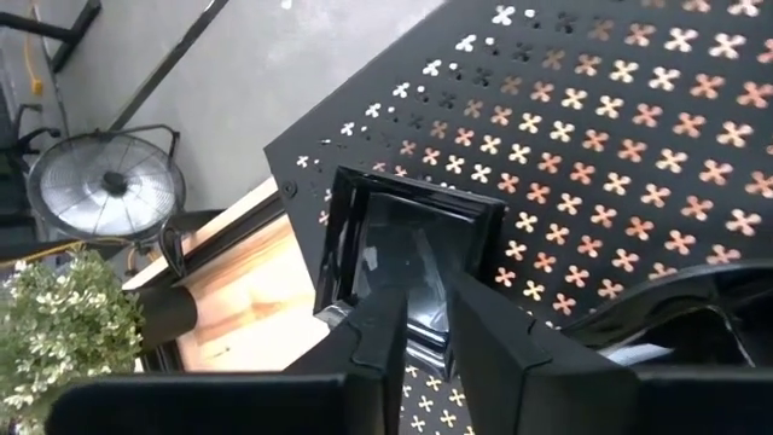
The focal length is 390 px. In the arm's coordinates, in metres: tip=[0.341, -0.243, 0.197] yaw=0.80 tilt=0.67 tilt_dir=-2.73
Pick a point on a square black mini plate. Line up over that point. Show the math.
Square black mini plate: at (405, 247)
Spot straight below the gripper: (481, 261)
Error right in the picture ≈ -0.030 m
Error up in the picture ≈ 0.001 m
Picture right, in the arm's axes = (cos(yaw), sin(yaw)) = (cos(0.80), sin(0.80)) = (0.697, 0.717)
Picture up, in the arm's axes = (-sin(yaw), cos(yaw)) = (-0.717, 0.697)
Move = error right × picture right + error up × picture up = -0.030 × (0.697, 0.717) + 0.001 × (-0.717, 0.697) = (-0.022, -0.021) m
New position = tip + move = (0.341, -0.243) + (-0.022, -0.021) = (0.319, -0.264) m
Distance to move = √((-0.022)² + (-0.021)²) = 0.030 m
Lined up before moving (within 0.02 m)? 0.030 ≥ 0.02, so no
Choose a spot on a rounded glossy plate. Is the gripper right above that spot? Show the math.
Rounded glossy plate: at (676, 307)
Spot straight below the gripper: (481, 261)
Error right in the picture ≈ 0.056 m
Error up in the picture ≈ -0.004 m
Picture right, in the arm's axes = (cos(yaw), sin(yaw)) = (cos(0.80), sin(0.80)) = (0.697, 0.717)
Picture up, in the arm's axes = (-sin(yaw), cos(yaw)) = (-0.717, 0.697)
Move = error right × picture right + error up × picture up = 0.056 × (0.697, 0.717) + (-0.004) × (-0.717, 0.697) = (0.042, 0.037) m
New position = tip + move = (0.341, -0.243) + (0.042, 0.037) = (0.383, -0.206) m
Distance to move = √(0.042² + 0.037²) = 0.056 m
Lined up (within 0.02 m)? 0.056 ≥ 0.02, so no
